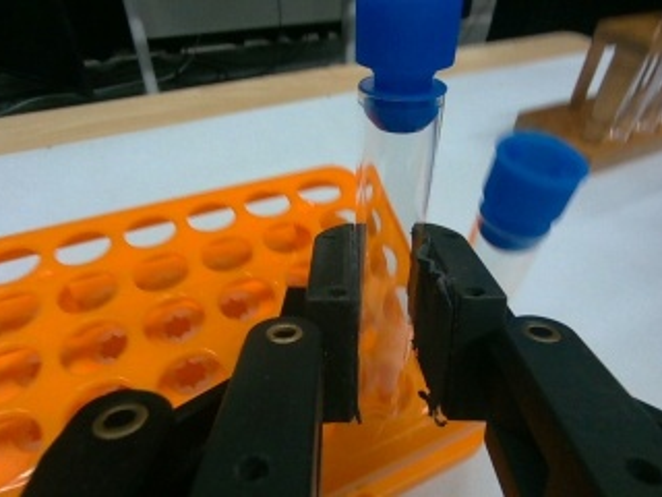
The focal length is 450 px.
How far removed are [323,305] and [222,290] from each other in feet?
0.258

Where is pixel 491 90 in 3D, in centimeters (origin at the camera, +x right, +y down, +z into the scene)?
(13.8, -13.6, 38.1)

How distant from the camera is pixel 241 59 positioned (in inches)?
76.57

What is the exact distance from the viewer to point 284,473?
4.7cm

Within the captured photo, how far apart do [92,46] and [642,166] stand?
2.040 metres

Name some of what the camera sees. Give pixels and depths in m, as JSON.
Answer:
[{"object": "blue-capped tube", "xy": [400, 156], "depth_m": 0.065}, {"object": "orange rack", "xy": [112, 311], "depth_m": 0.138}]

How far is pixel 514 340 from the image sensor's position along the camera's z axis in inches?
2.66

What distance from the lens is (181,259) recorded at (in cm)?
15.6

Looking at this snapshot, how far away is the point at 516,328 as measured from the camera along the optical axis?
0.072 m

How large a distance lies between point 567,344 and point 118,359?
0.113 meters

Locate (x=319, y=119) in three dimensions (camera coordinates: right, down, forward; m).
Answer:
(-0.008, -0.095, 0.331)

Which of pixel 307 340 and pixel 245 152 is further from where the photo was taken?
pixel 245 152

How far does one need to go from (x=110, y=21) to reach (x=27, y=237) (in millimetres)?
1987

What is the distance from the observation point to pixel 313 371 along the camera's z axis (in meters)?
0.063

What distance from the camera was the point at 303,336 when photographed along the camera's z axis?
0.070m

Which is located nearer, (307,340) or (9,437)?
(307,340)

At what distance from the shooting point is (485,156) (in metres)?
0.303

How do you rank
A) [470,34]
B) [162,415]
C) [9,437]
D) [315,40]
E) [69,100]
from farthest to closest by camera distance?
[470,34] → [315,40] → [69,100] → [9,437] → [162,415]
